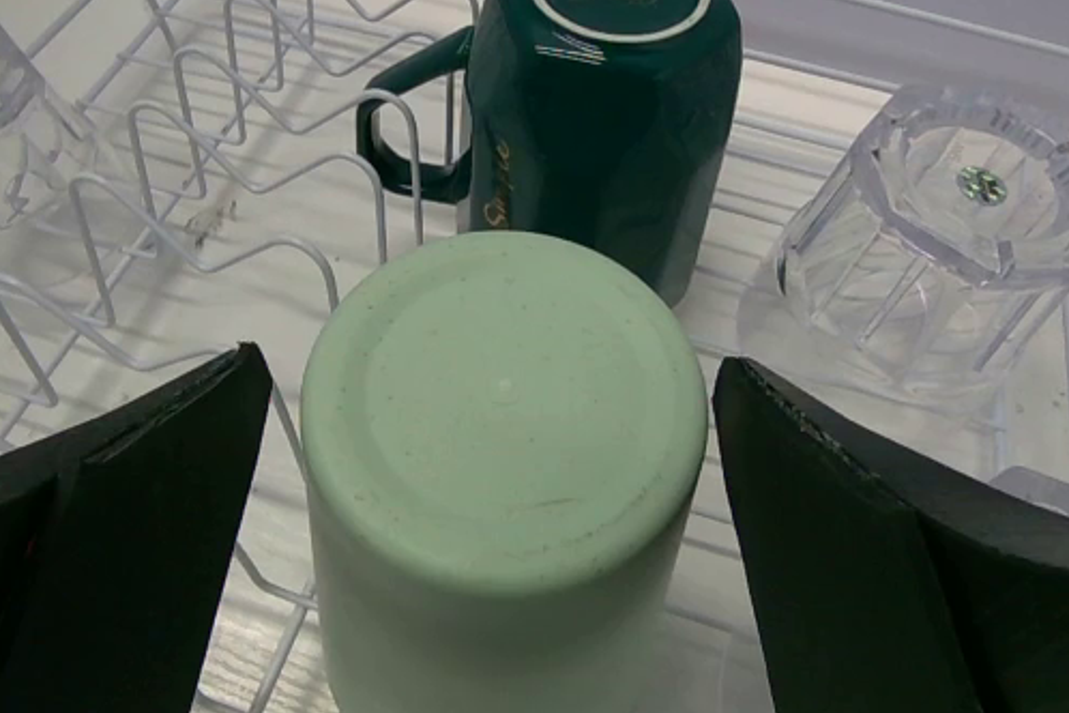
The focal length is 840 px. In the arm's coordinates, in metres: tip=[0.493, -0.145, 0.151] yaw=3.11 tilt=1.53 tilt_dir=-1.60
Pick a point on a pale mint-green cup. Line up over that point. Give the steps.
Pale mint-green cup: pixel (505, 394)
Going straight down, the gripper lands at: (489, 371)
Error right in the picture ≈ 0.002 m
Error up in the picture ≈ -0.016 m
Picture right, in the arm's axes = (cos(yaw), sin(yaw)) = (cos(3.11), sin(3.11)) = (-1.000, 0.032)
Picture up, in the arm's axes = (-sin(yaw), cos(yaw)) = (-0.032, -1.000)
Move = error right × picture right + error up × picture up = 0.002 × (-1.000, 0.032) + (-0.016) × (-0.032, -1.000) = (-0.001, 0.016) m
Target = tip + move = (0.493, -0.145) + (-0.001, 0.016) = (0.492, -0.129) m
Length of the move = √((-0.001)² + 0.016²) = 0.016 m
Lined up already (within 0.02 m)? 0.016 < 0.02, so yes
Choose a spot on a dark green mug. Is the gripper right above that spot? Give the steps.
Dark green mug: pixel (599, 56)
Going straight down, the gripper lands at: (489, 371)
Error right in the picture ≈ 0.021 m
Error up in the picture ≈ 0.083 m
Picture right, in the arm's axes = (cos(yaw), sin(yaw)) = (cos(3.11), sin(3.11)) = (-1.000, 0.032)
Picture up, in the arm's axes = (-sin(yaw), cos(yaw)) = (-0.032, -1.000)
Move = error right × picture right + error up × picture up = 0.021 × (-1.000, 0.032) + 0.083 × (-0.032, -1.000) = (-0.024, -0.082) m
Target = tip + move = (0.493, -0.145) + (-0.024, -0.082) = (0.469, -0.227) m
Length of the move = √((-0.024)² + (-0.082)²) = 0.085 m
Lined up (within 0.02 m)? 0.085 ≥ 0.02, so no
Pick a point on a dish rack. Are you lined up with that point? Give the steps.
Dish rack: pixel (217, 41)
Going straight down, the gripper lands at: (489, 371)
Error right in the picture ≈ -0.134 m
Error up in the picture ≈ 0.247 m
Picture right, in the arm's axes = (cos(yaw), sin(yaw)) = (cos(3.11), sin(3.11)) = (-1.000, 0.032)
Picture up, in the arm's axes = (-sin(yaw), cos(yaw)) = (-0.032, -1.000)
Move = error right × picture right + error up × picture up = -0.134 × (-1.000, 0.032) + 0.247 × (-0.032, -1.000) = (0.126, -0.251) m
Target = tip + move = (0.493, -0.145) + (0.126, -0.251) = (0.619, -0.396) m
Length of the move = √(0.126² + (-0.251)²) = 0.281 m
Lined up (within 0.02 m)? 0.281 ≥ 0.02, so no
